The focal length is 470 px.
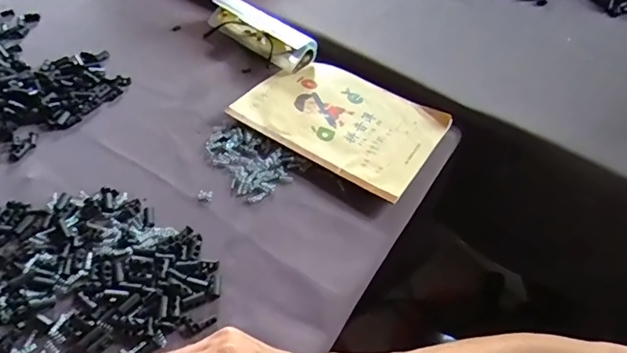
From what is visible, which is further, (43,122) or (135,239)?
(43,122)

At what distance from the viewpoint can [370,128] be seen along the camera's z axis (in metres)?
0.513

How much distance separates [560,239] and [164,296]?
0.482 metres

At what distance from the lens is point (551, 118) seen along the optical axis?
0.823 metres

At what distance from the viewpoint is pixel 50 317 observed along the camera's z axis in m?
0.356

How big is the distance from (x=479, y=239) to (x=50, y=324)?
54.9 cm

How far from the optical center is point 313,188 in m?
0.468

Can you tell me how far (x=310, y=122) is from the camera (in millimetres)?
513

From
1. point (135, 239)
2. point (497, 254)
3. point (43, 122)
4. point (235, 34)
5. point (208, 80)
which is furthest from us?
point (497, 254)

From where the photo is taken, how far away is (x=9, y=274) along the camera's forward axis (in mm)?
372

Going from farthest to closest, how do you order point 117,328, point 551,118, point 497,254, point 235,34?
point 551,118
point 497,254
point 235,34
point 117,328

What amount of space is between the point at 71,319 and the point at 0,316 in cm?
5.3

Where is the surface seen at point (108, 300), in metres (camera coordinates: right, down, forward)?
(-0.160, 0.097, 0.367)

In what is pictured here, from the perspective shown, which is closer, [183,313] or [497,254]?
[183,313]

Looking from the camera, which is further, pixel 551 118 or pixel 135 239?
pixel 551 118

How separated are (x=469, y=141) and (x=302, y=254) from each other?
0.879 feet

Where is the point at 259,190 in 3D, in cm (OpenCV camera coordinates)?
(-5.3, 1.3, 45.7)

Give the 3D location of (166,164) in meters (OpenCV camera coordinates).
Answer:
(-0.147, -0.012, 0.469)

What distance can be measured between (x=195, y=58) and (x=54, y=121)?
177mm

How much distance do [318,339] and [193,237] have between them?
0.459 feet

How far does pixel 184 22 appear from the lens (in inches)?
24.88

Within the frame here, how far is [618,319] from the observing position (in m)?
0.626

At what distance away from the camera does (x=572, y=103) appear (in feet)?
2.480
